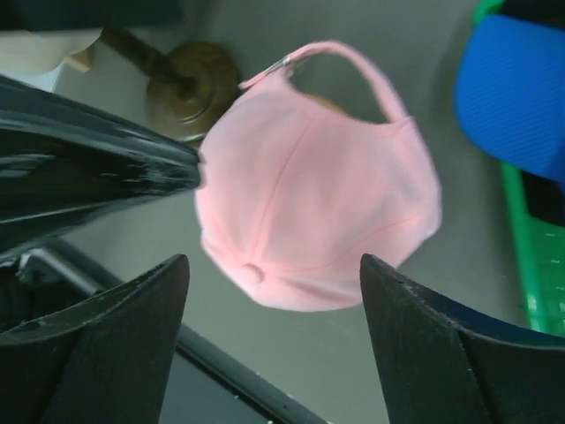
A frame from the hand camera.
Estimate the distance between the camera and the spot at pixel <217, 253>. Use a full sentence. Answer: From where the picture was taken, the spot at pixel <217, 253> is about 0.230 m away.
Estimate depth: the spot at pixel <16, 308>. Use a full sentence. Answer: In camera coordinates, the spot at pixel <16, 308> has a depth of 0.449 m.
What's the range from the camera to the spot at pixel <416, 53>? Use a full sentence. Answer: Along the camera's viewing axis, the spot at pixel <416, 53> is 0.420 m out.
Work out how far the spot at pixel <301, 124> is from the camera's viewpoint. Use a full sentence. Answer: From the lens, the spot at pixel <301, 124> is about 0.209 m away.
